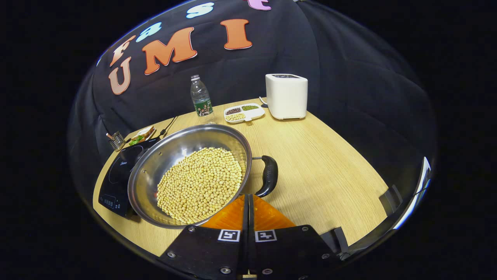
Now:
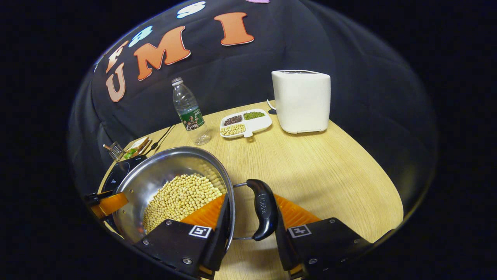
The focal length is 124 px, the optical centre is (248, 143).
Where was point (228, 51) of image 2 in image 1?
[230, 54]
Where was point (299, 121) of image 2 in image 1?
[285, 111]
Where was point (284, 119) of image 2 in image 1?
[274, 110]
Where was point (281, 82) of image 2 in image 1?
[272, 83]
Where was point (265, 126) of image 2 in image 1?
[259, 114]
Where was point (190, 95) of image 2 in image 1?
[204, 89]
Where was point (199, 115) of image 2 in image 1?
[210, 105]
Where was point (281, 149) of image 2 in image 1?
[272, 129]
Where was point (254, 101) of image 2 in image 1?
[249, 98]
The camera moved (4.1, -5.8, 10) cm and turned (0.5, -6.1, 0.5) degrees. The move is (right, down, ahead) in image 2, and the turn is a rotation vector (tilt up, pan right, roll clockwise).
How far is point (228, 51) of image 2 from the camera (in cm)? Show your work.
Same point in image 1: (230, 54)
Lens distortion: too large to triangulate
Depth ≈ 42.7 cm
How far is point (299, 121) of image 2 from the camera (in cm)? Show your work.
Same point in image 1: (285, 111)
Lens distortion: too large to triangulate
Depth ≈ 25.0 cm
